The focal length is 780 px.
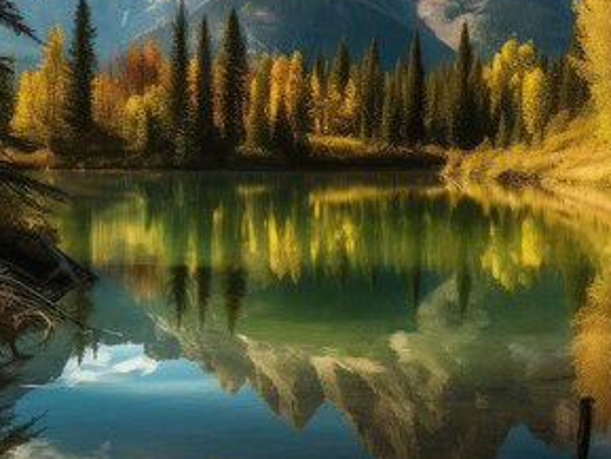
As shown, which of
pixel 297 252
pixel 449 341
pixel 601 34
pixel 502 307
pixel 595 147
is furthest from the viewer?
pixel 595 147

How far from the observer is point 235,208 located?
132 ft

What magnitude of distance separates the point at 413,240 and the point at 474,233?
3059 mm

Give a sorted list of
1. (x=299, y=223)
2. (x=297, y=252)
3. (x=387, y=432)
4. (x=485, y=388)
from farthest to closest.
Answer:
(x=299, y=223)
(x=297, y=252)
(x=485, y=388)
(x=387, y=432)

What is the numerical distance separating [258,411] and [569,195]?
42.1 meters

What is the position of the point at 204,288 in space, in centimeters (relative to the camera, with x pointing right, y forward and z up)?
(-223, 1784, -130)

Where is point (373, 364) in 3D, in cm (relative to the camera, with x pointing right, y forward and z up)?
(102, 1156, -197)

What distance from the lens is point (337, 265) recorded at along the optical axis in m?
21.3

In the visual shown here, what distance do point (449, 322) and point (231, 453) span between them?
7.14m

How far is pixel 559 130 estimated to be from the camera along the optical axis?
233 ft

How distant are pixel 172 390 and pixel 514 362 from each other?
16.4 ft

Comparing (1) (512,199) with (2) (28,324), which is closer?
(2) (28,324)

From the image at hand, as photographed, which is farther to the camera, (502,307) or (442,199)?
(442,199)

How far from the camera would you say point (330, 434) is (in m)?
8.75

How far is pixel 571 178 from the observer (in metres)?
58.7

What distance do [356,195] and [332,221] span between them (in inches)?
667

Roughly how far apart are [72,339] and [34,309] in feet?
2.79

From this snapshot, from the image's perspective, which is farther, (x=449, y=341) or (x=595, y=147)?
(x=595, y=147)

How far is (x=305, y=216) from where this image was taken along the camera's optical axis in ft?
116

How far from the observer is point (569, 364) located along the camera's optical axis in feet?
37.1

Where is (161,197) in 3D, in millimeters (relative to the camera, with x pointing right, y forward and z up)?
(-8497, 47525, 1978)

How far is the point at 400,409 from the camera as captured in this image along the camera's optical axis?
9.57 m

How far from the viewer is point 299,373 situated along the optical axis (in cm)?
1111
